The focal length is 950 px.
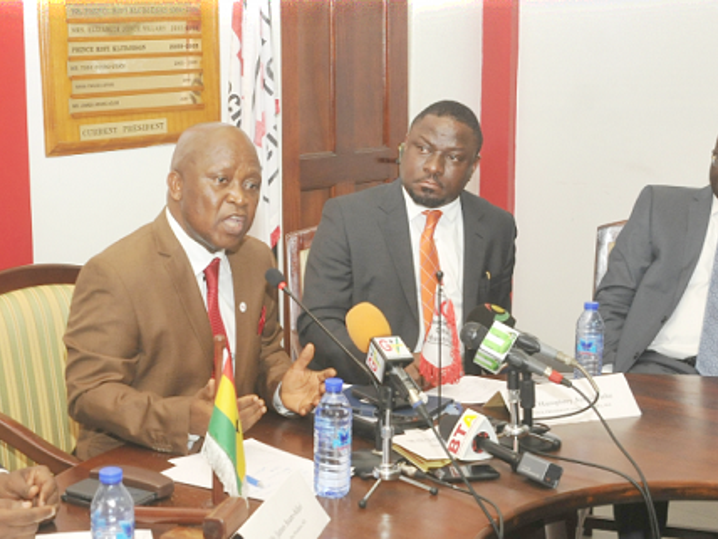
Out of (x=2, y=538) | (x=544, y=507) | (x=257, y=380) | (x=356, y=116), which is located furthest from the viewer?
(x=356, y=116)

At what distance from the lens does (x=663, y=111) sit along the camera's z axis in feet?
18.1

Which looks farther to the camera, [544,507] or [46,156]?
[46,156]

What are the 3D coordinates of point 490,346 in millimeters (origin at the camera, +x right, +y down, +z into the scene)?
(302, 177, 2189)

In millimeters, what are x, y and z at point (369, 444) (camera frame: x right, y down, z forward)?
(26, 421, 2290)

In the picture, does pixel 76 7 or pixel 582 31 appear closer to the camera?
pixel 76 7

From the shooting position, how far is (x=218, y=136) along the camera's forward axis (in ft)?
8.35

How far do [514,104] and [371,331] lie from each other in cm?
417

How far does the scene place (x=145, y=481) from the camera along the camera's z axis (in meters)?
1.92

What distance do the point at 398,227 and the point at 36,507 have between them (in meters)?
1.92

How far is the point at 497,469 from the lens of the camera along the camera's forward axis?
2183 millimetres

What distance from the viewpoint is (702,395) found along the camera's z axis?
112 inches

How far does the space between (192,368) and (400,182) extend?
131 centimetres

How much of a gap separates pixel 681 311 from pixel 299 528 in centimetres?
230

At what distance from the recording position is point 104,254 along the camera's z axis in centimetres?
245

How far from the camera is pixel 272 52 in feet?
14.5

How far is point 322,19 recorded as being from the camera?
5051 millimetres

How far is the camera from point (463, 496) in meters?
2.02

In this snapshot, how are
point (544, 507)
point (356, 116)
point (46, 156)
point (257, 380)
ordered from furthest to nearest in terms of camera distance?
point (356, 116), point (46, 156), point (257, 380), point (544, 507)

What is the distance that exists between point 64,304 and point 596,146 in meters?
3.79

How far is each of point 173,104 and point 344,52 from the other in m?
1.40

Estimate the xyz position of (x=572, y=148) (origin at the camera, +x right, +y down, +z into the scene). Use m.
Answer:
(1.31, -0.74, 5.89)

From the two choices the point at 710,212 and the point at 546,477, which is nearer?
the point at 546,477
